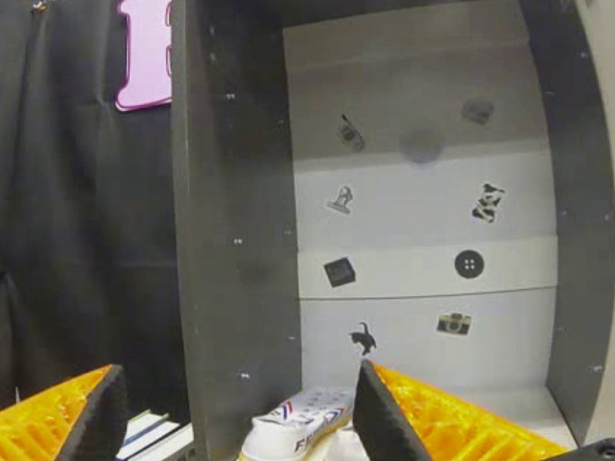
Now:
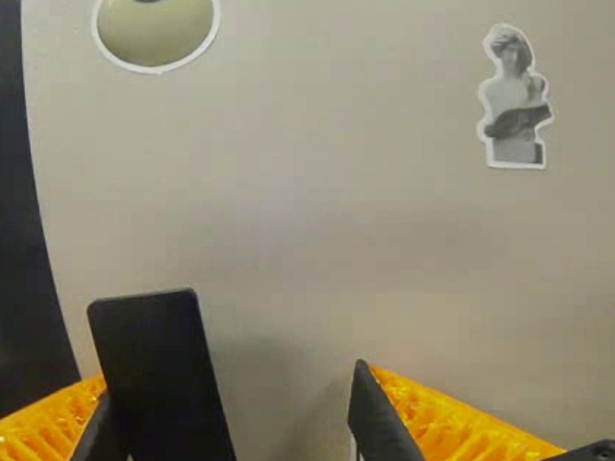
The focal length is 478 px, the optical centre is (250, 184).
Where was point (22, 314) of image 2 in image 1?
out of view
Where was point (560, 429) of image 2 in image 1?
out of view
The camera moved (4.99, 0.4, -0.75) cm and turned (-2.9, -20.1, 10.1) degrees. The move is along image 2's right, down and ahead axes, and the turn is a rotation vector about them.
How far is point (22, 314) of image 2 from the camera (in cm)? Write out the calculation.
Match in image 1: out of view, so can't triangulate
Depth ~ 77.6 cm
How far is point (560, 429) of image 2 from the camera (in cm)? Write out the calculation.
Match in image 1: out of view, so can't triangulate
Depth ~ 14.0 cm
